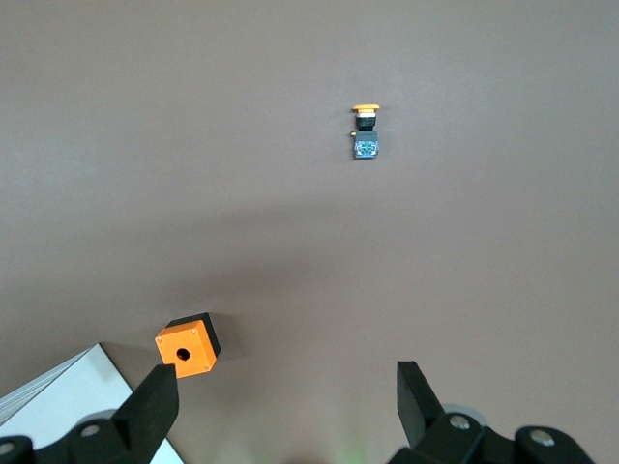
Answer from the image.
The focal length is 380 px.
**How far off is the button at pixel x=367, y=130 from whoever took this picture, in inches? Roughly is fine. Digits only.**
22

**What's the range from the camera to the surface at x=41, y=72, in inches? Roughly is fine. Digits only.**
23

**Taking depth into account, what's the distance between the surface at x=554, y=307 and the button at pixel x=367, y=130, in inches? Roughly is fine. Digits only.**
17

